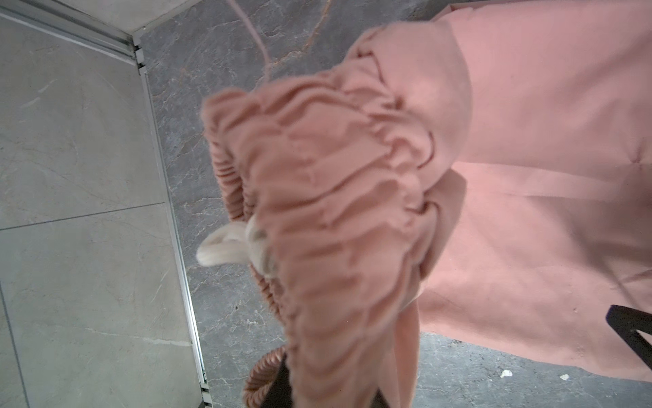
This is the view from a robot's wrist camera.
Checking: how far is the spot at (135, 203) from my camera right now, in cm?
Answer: 43.4 centimeters
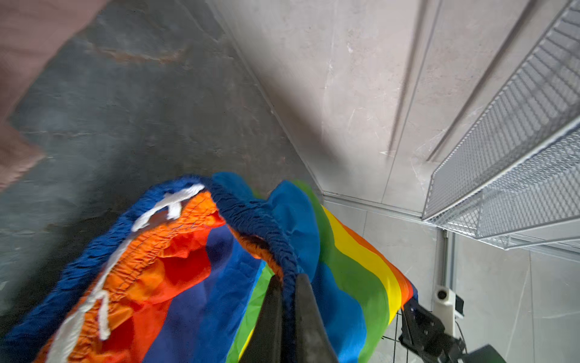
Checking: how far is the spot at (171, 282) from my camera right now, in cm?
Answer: 19.5 centimeters
